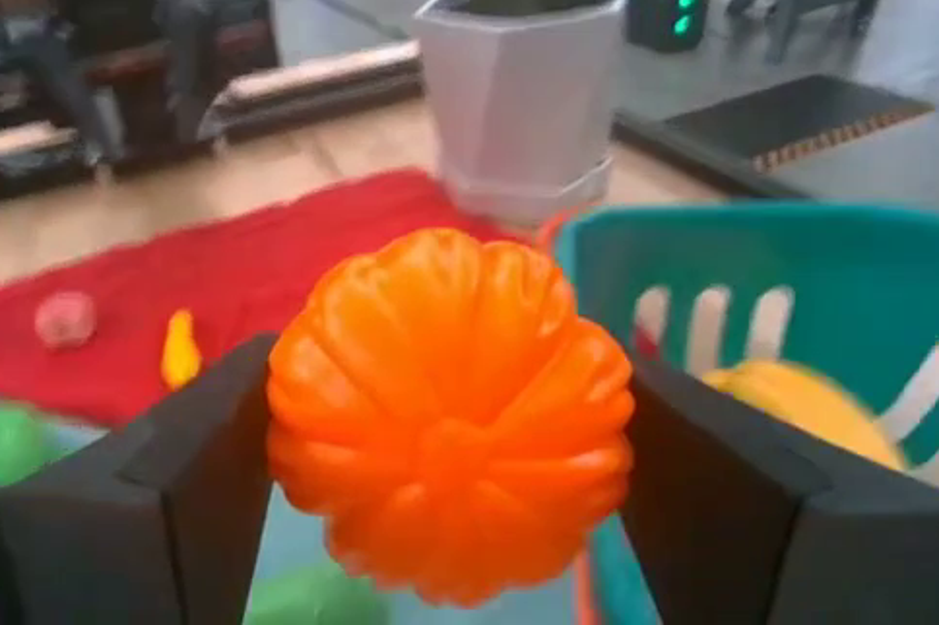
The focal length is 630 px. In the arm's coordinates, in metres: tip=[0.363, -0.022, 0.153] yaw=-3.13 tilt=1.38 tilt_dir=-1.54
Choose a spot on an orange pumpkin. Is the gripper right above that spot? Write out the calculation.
Orange pumpkin: pixel (439, 410)
Spot straight below the gripper: (438, 383)
Error right in the picture ~ 0.000 m
Error up in the picture ~ -0.022 m
Picture right, in the arm's axes = (cos(yaw), sin(yaw)) = (cos(-3.13), sin(-3.13)) = (-1.000, -0.012)
Picture up, in the arm's axes = (-sin(yaw), cos(yaw)) = (0.012, -1.000)
Move = error right * picture right + error up * picture up = 0.000 * (-1.000, -0.012) + (-0.022) * (0.012, -1.000) = (0.000, 0.022) m
Target = tip + move = (0.363, -0.022) + (0.000, 0.022) = (0.363, 0.000) m
Length of the move = sqrt(0.000**2 + 0.022**2) = 0.022 m
Lined up (within 0.02 m)? 0.022 >= 0.02, so no
